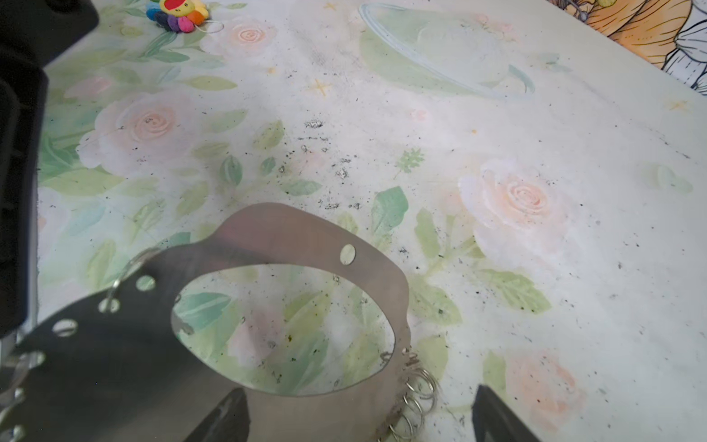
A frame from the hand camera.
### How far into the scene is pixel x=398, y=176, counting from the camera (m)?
0.285 m.

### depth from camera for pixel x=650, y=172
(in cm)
29.8 cm.

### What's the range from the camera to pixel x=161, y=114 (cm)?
32.1 cm.

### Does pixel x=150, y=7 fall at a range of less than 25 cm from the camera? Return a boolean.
False

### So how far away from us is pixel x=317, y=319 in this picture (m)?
0.211 m.

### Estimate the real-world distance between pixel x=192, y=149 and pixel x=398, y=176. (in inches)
7.8 in.

